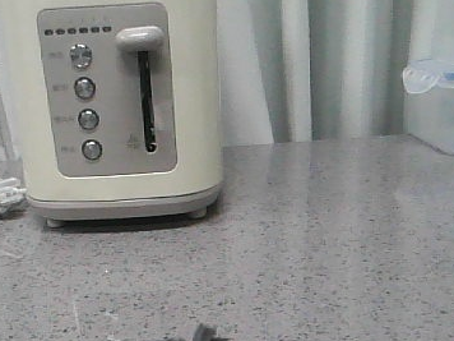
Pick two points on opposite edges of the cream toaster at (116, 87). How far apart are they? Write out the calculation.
Actual size ≈ 13.8 cm
Edge pixels: (15, 94), (217, 81)
Size in pixels = √((217 − 15)² + (94 − 81)²) = 202 px
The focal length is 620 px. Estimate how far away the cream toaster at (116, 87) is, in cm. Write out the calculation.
Distance from the camera = focal length × actual size ÷ size in pixels = 620 × 13.8 ÷ 202 = 42.4 cm
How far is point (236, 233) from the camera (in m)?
0.442
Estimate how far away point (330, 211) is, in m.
0.470
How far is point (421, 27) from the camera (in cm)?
67.6
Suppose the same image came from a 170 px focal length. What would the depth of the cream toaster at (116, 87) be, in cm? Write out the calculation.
Distance from the camera = focal length × actual size ÷ size in pixels = 170 × 13.8 ÷ 202 = 11.6 cm
